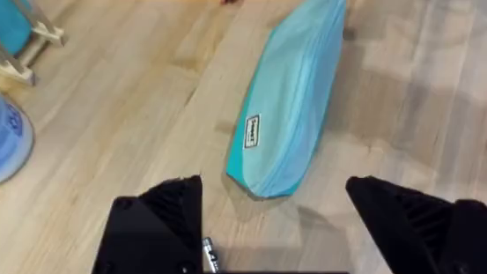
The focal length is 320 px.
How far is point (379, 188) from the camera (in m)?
0.158
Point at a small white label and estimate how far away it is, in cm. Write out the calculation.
Pixel: (253, 122)
Opposite edges: (251, 147), (252, 117)
Apparent size = √((252 − 251)² + (147 − 117)²) = 30 px
Real size ≈ 3.1 cm
Depth = focal length × real size / apparent size = 320 × 3.1 / 30 = 33.1 cm
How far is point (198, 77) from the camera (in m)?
0.396
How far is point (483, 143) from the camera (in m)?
0.352
